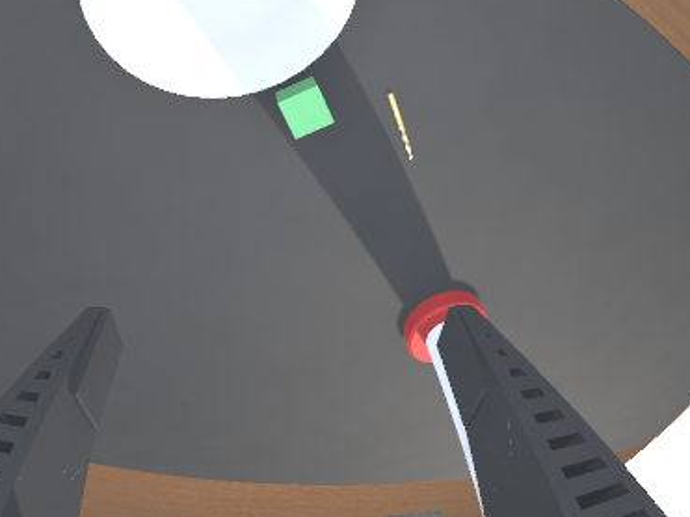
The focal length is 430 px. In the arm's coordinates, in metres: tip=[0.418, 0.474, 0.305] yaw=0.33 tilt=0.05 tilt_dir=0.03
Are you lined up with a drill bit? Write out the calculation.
Drill bit: pixel (398, 121)
Going straight down, the gripper lands at: (262, 89)
Gap right in the picture ≈ 0.098 m
Gap up in the picture ≈ -0.022 m
Picture right, in the arm's axes = (cos(yaw), sin(yaw)) = (cos(0.33), sin(0.33)) = (0.946, 0.324)
Picture up, in the arm's axes = (-sin(yaw), cos(yaw)) = (-0.324, 0.946)
Move = gap right * picture right + gap up * picture up = 0.098 * (0.946, 0.324) + (-0.022) * (-0.324, 0.946) = (0.100, 0.011) m
Target = tip + move = (0.418, 0.474) + (0.100, 0.011) = (0.518, 0.485) m
Length of the move = sqrt(0.100^2 + 0.011^2) = 0.101 m
Lined up (within 0.02 m)? 0.101 >= 0.02, so no
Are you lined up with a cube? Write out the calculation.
Cube: pixel (304, 106)
Going straight down, the gripper lands at: (262, 89)
Gap right in the picture ≈ 0.026 m
Gap up in the picture ≈ -0.006 m
Picture right, in the arm's axes = (cos(yaw), sin(yaw)) = (cos(0.33), sin(0.33)) = (0.946, 0.324)
Picture up, in the arm's axes = (-sin(yaw), cos(yaw)) = (-0.324, 0.946)
Move = gap right * picture right + gap up * picture up = 0.026 * (0.946, 0.324) + (-0.006) * (-0.324, 0.946) = (0.027, 0.003) m
Target = tip + move = (0.418, 0.474) + (0.027, 0.003) = (0.445, 0.477) m
Length of the move = sqrt(0.027^2 + 0.003^2) = 0.027 m
Lined up (within 0.02 m)? 0.027 >= 0.02, so no
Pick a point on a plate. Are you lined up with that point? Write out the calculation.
Plate: pixel (216, 2)
Going straight down, the gripper lands at: (262, 89)
Gap right in the picture ≈ -0.029 m
Gap up in the picture ≈ 0.062 m
Picture right, in the arm's axes = (cos(yaw), sin(yaw)) = (cos(0.33), sin(0.33)) = (0.946, 0.324)
Picture up, in the arm's axes = (-sin(yaw), cos(yaw)) = (-0.324, 0.946)
Move = gap right * picture right + gap up * picture up = -0.029 * (0.946, 0.324) + 0.062 * (-0.324, 0.946) = (-0.048, 0.049) m
Target = tip + move = (0.418, 0.474) + (-0.048, 0.049) = (0.370, 0.523) m
Length of the move = sqrt((-0.048)^2 + 0.049^2) = 0.069 m
Lined up (within 0.02 m)? 0.069 >= 0.02, so no
